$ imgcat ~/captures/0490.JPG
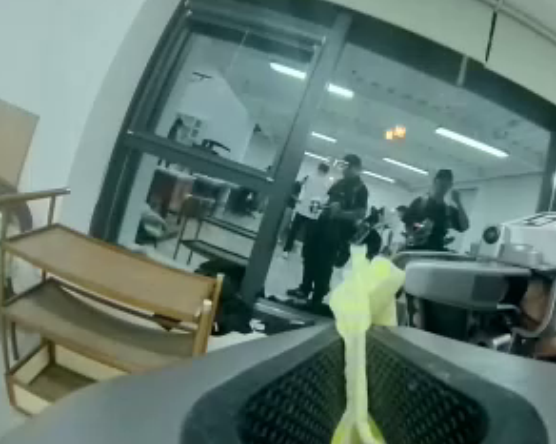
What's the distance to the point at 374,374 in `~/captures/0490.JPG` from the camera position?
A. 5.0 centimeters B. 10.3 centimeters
B
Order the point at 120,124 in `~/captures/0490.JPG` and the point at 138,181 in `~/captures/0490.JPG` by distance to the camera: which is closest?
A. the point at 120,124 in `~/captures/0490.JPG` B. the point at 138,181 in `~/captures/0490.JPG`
A
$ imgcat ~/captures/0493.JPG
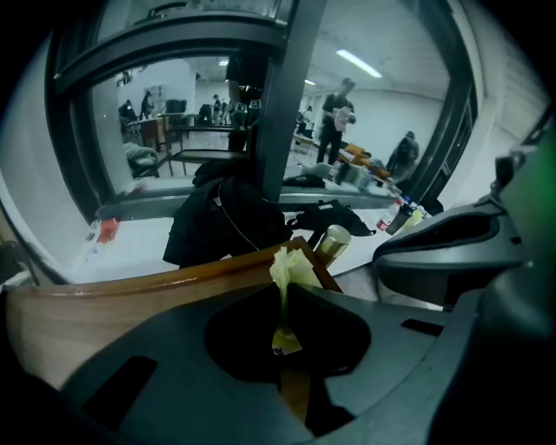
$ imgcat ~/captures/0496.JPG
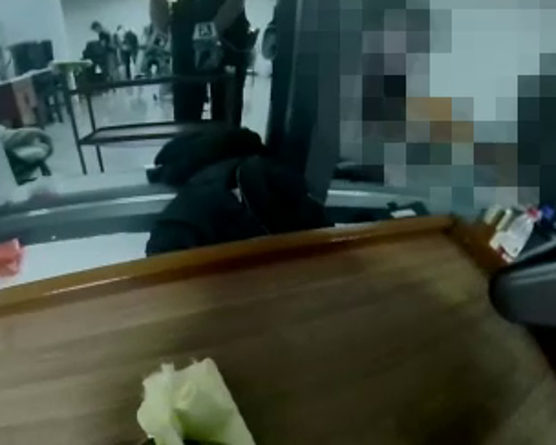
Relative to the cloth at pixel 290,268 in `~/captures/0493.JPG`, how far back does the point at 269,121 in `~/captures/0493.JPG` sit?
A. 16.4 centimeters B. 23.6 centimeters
B
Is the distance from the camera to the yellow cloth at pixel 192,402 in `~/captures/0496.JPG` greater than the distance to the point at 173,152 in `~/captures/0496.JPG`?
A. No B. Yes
A
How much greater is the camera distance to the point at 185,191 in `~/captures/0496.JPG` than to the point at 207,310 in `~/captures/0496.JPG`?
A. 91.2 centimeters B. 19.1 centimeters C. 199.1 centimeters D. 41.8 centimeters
D
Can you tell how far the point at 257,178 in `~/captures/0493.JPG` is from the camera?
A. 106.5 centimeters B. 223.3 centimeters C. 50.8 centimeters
C
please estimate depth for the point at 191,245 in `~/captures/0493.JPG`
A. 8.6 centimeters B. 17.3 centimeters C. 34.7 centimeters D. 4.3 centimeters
C
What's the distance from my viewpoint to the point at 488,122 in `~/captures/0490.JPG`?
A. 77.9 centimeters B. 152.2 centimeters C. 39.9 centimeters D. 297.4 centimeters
B
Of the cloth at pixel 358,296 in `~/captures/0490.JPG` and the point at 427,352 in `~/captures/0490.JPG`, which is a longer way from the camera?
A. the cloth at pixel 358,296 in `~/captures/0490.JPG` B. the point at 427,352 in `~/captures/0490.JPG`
A
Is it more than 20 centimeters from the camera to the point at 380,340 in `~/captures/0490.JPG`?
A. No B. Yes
A
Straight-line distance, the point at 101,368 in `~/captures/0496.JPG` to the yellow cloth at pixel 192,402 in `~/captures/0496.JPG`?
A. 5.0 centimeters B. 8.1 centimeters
A
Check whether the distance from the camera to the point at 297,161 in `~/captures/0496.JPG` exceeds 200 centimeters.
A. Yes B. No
B
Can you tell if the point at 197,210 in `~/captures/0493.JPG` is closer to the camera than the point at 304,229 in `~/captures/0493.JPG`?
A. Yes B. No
A
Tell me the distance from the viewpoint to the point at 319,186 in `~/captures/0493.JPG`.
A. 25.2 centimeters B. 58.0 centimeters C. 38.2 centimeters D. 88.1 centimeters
D
